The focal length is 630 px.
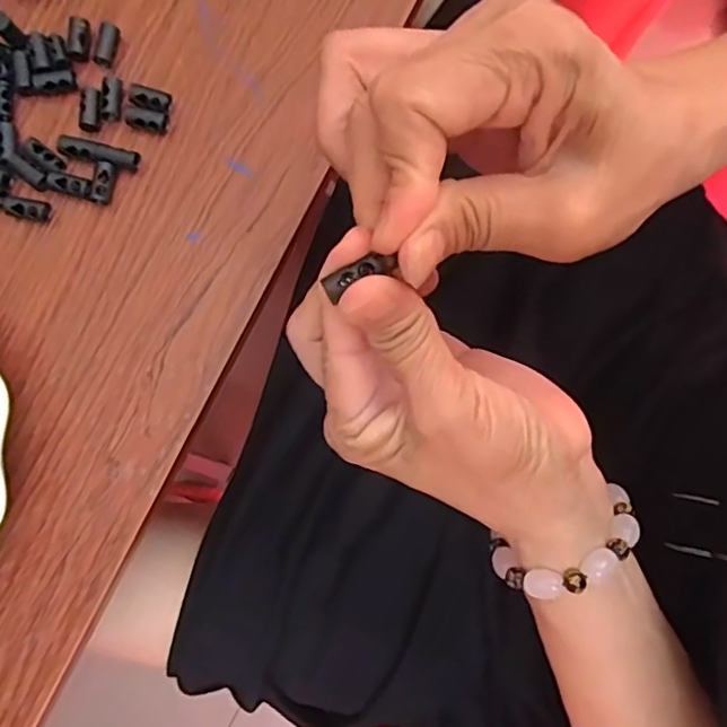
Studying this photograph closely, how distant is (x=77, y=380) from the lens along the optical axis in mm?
286

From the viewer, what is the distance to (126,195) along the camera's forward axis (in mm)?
295

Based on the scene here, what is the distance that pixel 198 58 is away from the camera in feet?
1.00

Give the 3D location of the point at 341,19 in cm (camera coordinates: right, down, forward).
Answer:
(-1.1, -16.8, 31.0)

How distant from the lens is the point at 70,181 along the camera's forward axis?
289mm

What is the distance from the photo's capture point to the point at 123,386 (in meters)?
0.28

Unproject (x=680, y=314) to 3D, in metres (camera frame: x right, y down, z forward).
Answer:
(0.194, -0.030, 0.388)

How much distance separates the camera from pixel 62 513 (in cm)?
27.9

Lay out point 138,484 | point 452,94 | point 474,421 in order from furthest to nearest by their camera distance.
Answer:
point 138,484
point 474,421
point 452,94

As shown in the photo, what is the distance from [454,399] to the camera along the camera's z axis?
0.20 m

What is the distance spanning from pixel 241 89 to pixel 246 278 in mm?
92

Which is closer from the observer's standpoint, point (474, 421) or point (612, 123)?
point (612, 123)

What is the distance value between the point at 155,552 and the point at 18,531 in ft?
0.28

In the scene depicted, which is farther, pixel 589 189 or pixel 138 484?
pixel 138 484

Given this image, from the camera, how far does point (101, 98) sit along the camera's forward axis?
0.957 feet

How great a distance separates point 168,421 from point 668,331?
0.960ft

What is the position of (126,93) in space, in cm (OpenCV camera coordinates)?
(-11.0, -12.6, 29.5)

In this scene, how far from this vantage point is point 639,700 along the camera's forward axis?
9.36 inches

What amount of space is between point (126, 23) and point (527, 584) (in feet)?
1.02

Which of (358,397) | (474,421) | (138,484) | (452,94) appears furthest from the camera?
(138,484)

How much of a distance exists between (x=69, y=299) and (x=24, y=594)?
130 millimetres

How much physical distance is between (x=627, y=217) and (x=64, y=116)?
0.26 meters
